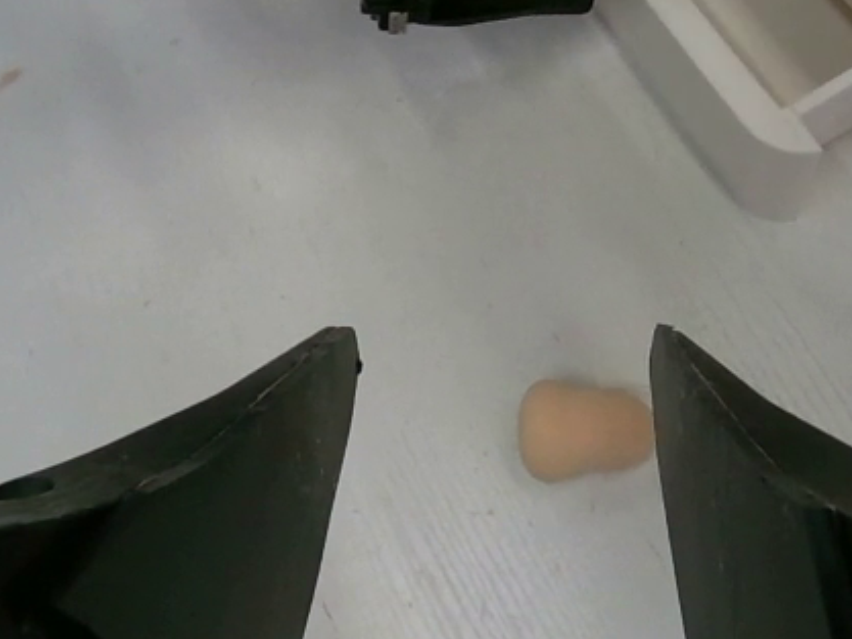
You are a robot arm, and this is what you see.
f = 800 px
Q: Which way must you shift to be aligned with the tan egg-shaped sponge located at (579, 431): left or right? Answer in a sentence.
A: Compared with the jaws, the tan egg-shaped sponge located at (579, 431) is off to the right.
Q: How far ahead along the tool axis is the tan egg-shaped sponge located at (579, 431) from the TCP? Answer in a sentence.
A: Measured along the approach axis, the fingertips are short of the tan egg-shaped sponge located at (579, 431) by 5.9 centimeters.
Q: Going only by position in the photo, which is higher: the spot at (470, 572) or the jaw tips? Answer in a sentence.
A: The jaw tips are higher in the photo.
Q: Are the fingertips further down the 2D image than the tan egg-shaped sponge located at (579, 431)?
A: No.
